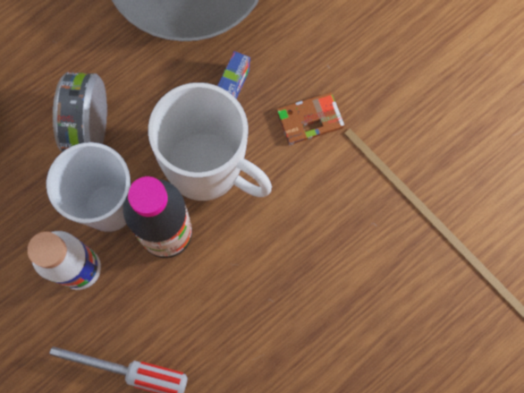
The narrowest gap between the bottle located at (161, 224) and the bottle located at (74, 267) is 4.8 cm.
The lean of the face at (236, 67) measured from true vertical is 90°.
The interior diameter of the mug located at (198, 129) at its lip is 8.2 cm.
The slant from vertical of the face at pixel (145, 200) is 90°.
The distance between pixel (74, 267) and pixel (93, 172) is 11.1 cm.
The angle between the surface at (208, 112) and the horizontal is 87°.
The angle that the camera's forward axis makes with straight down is 15°.
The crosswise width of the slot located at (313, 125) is 1.0 cm.
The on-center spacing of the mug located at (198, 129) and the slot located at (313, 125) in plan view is 12.8 cm.
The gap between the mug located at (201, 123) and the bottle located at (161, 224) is 1.1 cm.
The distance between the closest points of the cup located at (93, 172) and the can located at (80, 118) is 1.6 cm.
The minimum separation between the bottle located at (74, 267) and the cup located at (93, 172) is 1.3 cm.
